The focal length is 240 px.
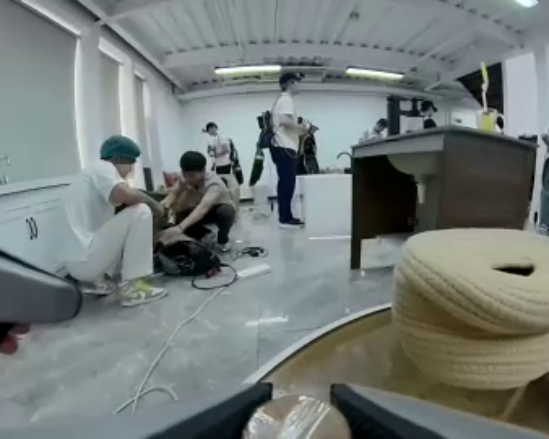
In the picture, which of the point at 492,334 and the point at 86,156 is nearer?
the point at 492,334

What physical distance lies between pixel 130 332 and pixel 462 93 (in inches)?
274.81

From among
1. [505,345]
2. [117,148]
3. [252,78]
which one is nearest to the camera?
[505,345]

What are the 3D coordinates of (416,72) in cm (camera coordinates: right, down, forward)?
(268.3, -301.3, 412.5)

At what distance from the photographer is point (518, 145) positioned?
0.606m

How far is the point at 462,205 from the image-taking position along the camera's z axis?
2.123 ft

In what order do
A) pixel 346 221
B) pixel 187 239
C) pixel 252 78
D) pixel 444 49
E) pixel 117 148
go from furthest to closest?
pixel 252 78, pixel 444 49, pixel 346 221, pixel 187 239, pixel 117 148

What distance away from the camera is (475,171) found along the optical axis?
2.049 ft

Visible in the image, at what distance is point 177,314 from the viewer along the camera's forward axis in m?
1.112

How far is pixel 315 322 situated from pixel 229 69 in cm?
454.5

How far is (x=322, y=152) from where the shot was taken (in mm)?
5218

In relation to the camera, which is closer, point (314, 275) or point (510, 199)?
point (510, 199)

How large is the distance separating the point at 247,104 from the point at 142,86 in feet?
7.056

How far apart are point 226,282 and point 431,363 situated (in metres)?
1.382

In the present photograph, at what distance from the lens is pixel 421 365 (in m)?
0.160

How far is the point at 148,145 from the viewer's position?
4.119 metres

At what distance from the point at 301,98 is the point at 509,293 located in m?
5.622

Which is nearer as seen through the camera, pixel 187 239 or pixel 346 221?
pixel 187 239

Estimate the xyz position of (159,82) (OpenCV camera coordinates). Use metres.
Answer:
(-2.184, -2.644, 4.337)

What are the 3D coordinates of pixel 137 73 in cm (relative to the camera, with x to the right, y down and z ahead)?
(-221.3, -238.0, 355.0)

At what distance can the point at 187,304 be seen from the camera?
3.951ft

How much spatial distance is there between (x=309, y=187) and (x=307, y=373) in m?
2.320

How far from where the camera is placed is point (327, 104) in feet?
16.503
